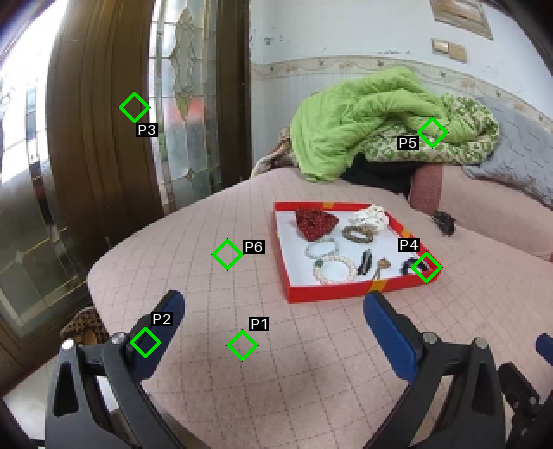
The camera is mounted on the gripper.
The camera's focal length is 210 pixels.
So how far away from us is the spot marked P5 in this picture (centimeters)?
50.7 centimetres
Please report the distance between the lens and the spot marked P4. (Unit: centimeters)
29.9 centimetres
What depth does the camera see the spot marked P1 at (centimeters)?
20.6 centimetres
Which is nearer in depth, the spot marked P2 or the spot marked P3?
The spot marked P2
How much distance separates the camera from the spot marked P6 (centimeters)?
35.2 centimetres
